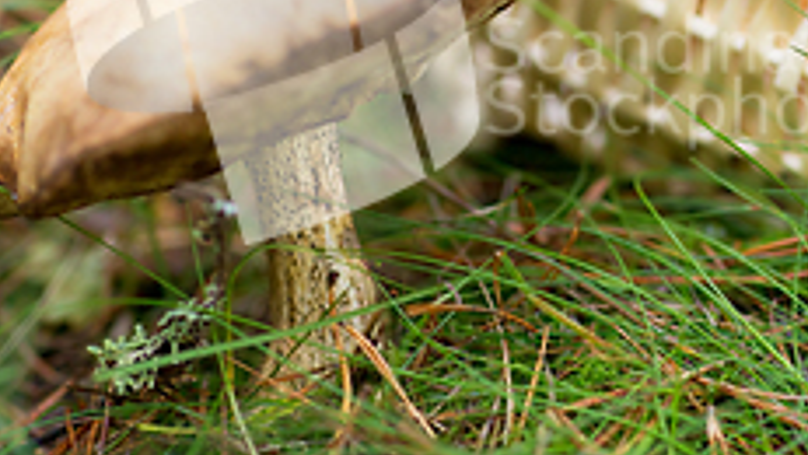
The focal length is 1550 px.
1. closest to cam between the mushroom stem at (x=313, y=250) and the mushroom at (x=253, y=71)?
the mushroom
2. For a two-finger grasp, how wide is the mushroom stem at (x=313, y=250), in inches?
0.7 inches
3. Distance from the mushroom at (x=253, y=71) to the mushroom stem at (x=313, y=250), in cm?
7.1 centimetres
